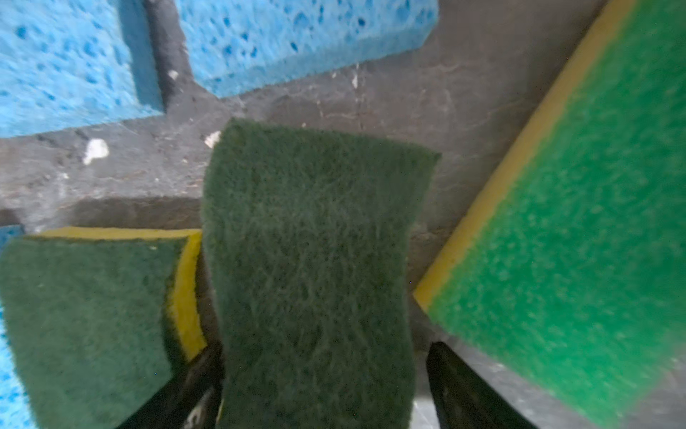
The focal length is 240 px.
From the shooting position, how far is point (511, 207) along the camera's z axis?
0.237ft

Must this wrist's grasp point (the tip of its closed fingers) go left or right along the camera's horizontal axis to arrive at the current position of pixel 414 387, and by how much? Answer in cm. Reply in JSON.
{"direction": "right", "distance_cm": 3.0}

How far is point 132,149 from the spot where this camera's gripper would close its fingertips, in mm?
109

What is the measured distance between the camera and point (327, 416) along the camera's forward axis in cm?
8.1

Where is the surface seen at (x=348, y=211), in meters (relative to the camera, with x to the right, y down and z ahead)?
(0.006, -0.001, 0.073)

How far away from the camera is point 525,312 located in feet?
0.24

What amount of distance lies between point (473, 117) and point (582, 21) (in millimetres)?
41

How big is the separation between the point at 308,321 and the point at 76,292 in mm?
81

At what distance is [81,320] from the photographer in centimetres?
8.4

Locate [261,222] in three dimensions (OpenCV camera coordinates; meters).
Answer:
(-0.021, 0.002, 0.075)

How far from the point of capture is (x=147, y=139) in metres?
0.10

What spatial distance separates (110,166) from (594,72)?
0.17 m

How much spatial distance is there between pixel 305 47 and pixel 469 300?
8.9cm

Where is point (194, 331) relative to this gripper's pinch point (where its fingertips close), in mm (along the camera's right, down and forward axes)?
(-54, -6, 5)

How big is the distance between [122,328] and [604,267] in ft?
0.50

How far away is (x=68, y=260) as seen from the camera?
8.3 centimetres

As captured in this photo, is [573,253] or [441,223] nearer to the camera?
[573,253]

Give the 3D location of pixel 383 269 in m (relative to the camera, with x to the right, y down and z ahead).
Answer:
(0.017, 0.016, 0.074)

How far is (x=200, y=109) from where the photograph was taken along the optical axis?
93mm

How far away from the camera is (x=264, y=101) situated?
0.09 m

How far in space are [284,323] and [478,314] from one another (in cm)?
6.2

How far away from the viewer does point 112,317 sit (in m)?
0.08
